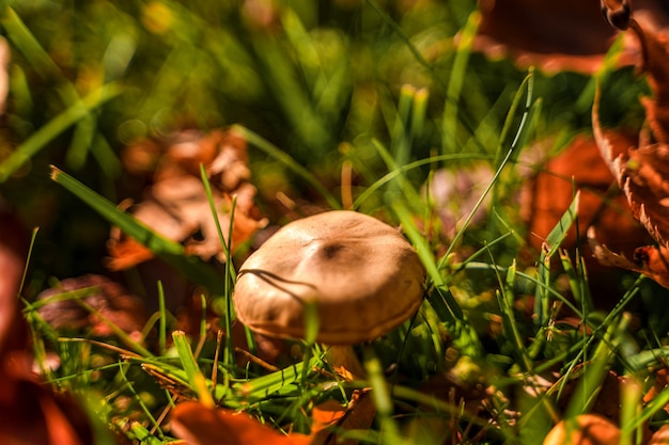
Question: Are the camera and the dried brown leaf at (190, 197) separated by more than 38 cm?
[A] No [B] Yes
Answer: A

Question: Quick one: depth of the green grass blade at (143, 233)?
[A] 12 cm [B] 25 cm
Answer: B

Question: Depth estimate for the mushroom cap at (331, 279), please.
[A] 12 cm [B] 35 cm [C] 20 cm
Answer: C

